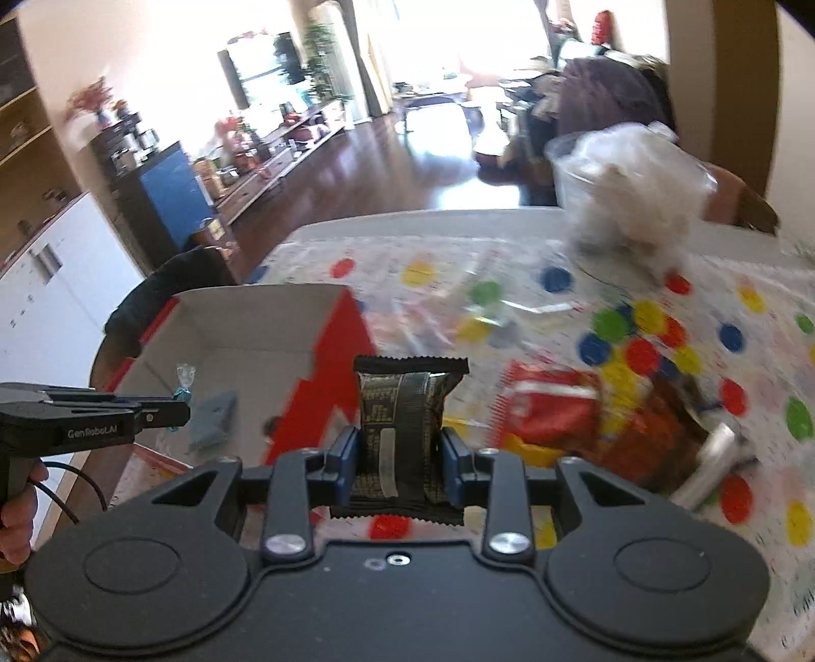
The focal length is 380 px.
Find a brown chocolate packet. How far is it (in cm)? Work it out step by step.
Location: (403, 394)
Edge pixels: (396, 514), (404, 358)
Size in pixels = √((404 − 396)² + (514 − 358)²) = 156 px
Physical size ≈ 5.6 cm
Distance = focal length × physical size ÷ size in pixels = 380 × 5.6 ÷ 156 = 13.6 cm
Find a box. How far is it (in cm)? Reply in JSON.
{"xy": [284, 346], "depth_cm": 46.6}
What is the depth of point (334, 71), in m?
3.566
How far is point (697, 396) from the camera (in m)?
0.272
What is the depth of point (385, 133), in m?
3.645
